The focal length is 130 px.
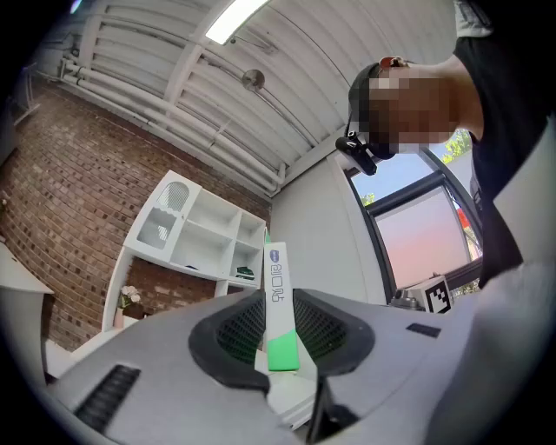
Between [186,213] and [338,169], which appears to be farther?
[338,169]

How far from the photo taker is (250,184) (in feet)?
6.198

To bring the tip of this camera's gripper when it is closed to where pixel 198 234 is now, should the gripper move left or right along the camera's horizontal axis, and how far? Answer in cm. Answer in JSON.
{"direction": "left", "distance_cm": 69.7}

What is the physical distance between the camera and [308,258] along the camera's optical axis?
1205 mm

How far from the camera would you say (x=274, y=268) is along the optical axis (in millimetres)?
115

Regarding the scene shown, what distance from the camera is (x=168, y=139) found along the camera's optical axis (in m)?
1.194

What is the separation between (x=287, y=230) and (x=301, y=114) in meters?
1.486

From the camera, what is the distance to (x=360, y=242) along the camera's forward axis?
91.6 cm

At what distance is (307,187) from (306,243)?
0.796 m

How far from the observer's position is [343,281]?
88.8 cm

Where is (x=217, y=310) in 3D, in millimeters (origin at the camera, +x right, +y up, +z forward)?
(-36, -52, 65)

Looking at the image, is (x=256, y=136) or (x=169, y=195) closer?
(x=169, y=195)

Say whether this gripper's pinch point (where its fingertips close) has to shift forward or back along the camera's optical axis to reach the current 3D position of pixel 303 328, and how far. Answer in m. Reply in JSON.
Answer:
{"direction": "back", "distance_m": 0.023}

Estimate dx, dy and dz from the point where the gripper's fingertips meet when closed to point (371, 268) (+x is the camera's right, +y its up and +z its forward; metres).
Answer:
(0.636, -0.269, 0.666)

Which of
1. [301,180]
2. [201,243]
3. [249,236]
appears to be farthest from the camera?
[301,180]

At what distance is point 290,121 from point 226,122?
32.04 inches

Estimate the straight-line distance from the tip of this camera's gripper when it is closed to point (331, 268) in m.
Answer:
1.040

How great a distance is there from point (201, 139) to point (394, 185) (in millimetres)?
2224

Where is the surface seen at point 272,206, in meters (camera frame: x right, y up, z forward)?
(-0.105, 0.266, 2.125)

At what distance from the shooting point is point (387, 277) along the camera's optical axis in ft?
2.652

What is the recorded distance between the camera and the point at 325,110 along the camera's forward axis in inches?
51.12

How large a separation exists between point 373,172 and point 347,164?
64.07 inches

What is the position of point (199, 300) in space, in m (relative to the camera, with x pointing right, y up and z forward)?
(-0.688, -0.674, 0.941)

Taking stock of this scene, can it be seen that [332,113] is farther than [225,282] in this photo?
Yes

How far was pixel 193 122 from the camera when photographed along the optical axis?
1.047 m

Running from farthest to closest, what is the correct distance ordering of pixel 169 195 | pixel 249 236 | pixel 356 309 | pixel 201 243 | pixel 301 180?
1. pixel 301 180
2. pixel 249 236
3. pixel 201 243
4. pixel 169 195
5. pixel 356 309

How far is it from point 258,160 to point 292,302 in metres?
2.079
